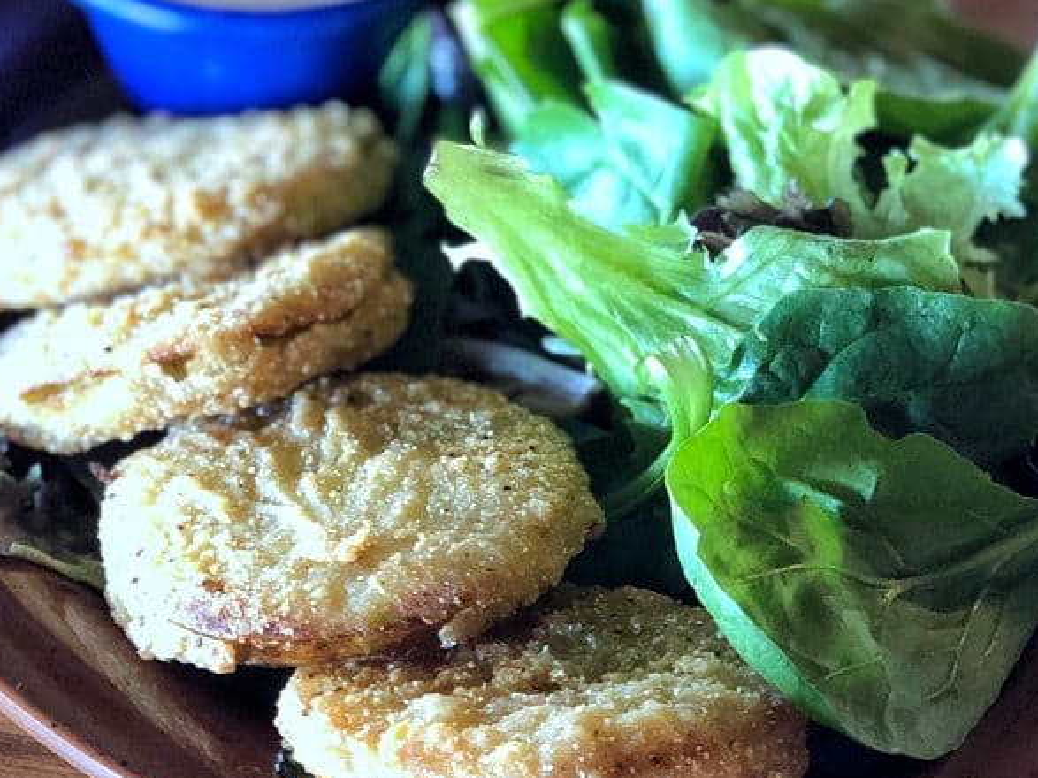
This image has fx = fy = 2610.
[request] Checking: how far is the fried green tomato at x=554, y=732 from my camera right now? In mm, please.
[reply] 340mm
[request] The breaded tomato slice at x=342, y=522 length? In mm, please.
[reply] 68mm
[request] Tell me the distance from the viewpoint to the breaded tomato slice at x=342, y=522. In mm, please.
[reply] 364mm
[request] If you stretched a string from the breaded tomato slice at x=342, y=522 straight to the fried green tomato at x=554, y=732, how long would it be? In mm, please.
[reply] 46mm
